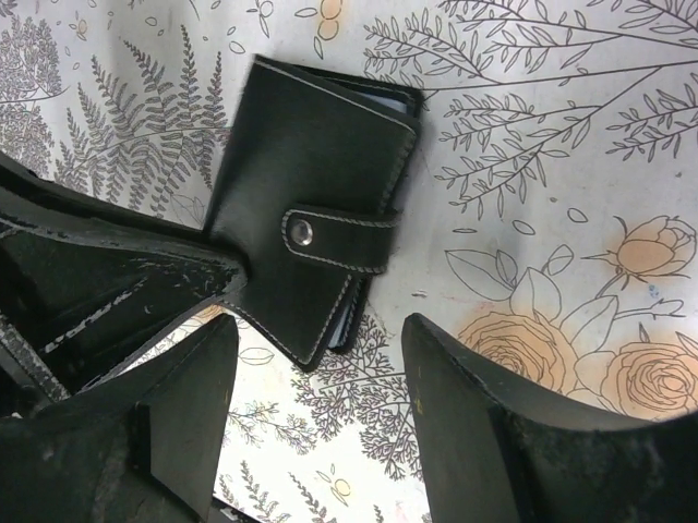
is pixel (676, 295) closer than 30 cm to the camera Yes.
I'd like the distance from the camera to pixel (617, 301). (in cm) 14.3 cm.
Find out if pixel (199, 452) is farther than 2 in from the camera Yes.
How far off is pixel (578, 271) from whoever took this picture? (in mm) 147 mm.
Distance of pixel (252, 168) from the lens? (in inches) 7.2 in.
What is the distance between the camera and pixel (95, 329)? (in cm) 16.5 cm.
